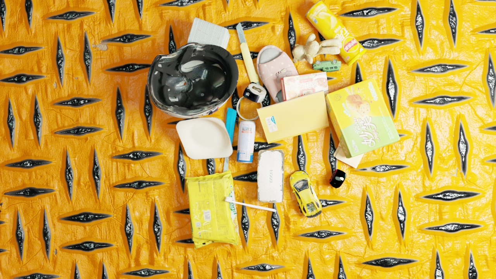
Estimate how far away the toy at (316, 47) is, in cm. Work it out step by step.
Opposite edges: (292, 60), (341, 43)
Actual span parallel to the image plane ≈ 16.0 cm
Span in the image = √((341 - 292)² + (60 - 43)²) = 52 px
Focal length ≈ 360 px
Depth = focal length × actual span / span in the image = 360 × 16.0 / 52 = 110.8 cm
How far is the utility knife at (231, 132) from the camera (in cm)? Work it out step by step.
Opposite edges: (232, 108), (226, 170)
Actual span parallel to the image plane ≈ 20.6 cm
Span in the image = √((232 - 226)² + (170 - 108)²) = 62 px
Depth = focal length × actual span / span in the image = 360 × 20.6 / 62 = 119.6 cm
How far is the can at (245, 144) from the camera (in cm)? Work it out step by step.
Opposite edges: (247, 120), (244, 162)
Actual span parallel to the image plane ≈ 13.6 cm
Span in the image = √((247 - 244)² + (162 - 120)²) = 42 px
Depth = focal length × actual span / span in the image = 360 × 13.6 / 42 = 116.6 cm
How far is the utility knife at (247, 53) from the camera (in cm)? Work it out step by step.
Opposite edges: (237, 24), (256, 83)
Actual span parallel to the image plane ≈ 20.3 cm
Span in the image = √((256 - 237)² + (83 - 24)²) = 62 px
Depth = focal length × actual span / span in the image = 360 × 20.3 / 62 = 117.9 cm
